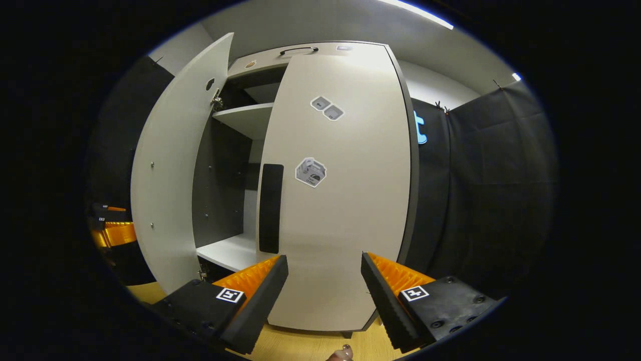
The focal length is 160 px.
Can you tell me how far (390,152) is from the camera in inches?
9.15

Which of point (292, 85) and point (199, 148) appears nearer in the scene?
point (292, 85)

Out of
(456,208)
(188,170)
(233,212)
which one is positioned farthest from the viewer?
(456,208)

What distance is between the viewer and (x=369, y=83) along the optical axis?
24.4cm

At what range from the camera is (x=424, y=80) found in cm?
103.2

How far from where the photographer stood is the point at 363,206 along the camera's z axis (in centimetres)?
22.7

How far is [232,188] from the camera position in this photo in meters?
0.528

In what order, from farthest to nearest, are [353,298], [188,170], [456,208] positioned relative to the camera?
[456,208] → [188,170] → [353,298]

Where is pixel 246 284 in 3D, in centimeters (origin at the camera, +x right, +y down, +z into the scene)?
(-5.2, 7.9, 8.1)

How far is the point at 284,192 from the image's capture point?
8.89 inches

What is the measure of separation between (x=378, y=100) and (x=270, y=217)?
0.920ft

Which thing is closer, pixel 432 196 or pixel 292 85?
pixel 292 85

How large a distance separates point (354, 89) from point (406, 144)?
0.144m

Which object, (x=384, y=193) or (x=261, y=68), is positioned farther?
(x=261, y=68)

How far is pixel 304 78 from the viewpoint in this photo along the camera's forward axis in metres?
0.238

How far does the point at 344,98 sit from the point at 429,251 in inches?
48.04

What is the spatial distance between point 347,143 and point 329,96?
103 millimetres

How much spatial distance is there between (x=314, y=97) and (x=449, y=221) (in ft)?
3.901

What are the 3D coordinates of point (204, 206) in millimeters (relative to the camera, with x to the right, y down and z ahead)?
(-350, 74, 382)

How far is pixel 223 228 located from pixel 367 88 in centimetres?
62.2

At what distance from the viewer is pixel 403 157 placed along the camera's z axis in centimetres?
23.2

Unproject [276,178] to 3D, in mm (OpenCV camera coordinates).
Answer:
(-56, -8, 193)

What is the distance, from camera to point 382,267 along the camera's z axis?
10.7 centimetres
